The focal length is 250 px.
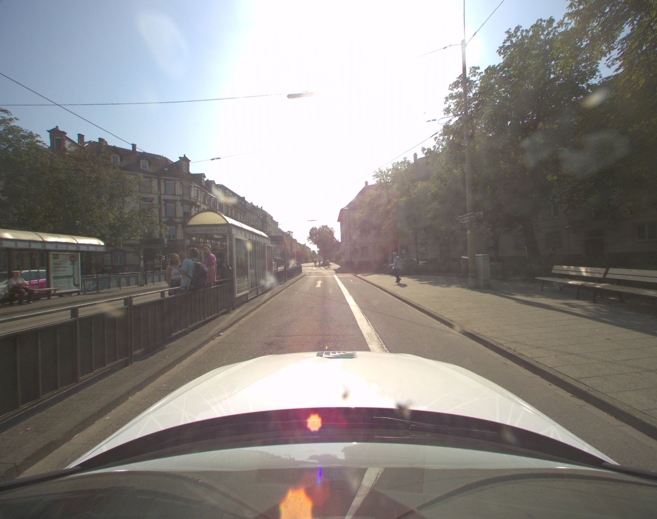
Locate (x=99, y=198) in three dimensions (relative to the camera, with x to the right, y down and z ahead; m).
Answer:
(-18.09, -4.56, 19.05)

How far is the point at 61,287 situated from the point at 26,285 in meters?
1.69

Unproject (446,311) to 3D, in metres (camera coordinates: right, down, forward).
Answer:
(3.05, 1.42, 6.63)

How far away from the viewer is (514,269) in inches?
448

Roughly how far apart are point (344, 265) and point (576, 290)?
36.7m

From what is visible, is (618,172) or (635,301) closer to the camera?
(635,301)

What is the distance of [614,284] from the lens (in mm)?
6079

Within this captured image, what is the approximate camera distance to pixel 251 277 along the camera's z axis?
925 cm

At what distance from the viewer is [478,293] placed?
8.79 meters

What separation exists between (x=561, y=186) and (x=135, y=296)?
2423cm

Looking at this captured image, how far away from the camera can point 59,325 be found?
21.5 feet

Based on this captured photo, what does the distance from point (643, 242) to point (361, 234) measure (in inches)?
1069

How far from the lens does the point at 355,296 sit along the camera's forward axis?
1017 centimetres

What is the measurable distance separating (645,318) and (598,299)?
2067mm

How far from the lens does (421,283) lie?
1287 centimetres

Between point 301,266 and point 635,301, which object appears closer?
point 635,301

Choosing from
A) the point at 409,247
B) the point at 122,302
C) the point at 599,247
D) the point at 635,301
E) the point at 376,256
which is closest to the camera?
the point at 635,301

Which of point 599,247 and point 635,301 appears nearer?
point 635,301

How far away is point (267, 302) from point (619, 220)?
31.3 metres

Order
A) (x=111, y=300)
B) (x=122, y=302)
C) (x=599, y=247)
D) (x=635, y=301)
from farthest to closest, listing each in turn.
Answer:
(x=599, y=247), (x=111, y=300), (x=122, y=302), (x=635, y=301)

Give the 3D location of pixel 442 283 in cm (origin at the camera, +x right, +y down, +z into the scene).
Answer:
(553, 126, 1242)

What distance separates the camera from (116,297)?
12.4 metres

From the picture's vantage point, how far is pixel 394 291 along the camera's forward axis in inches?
431
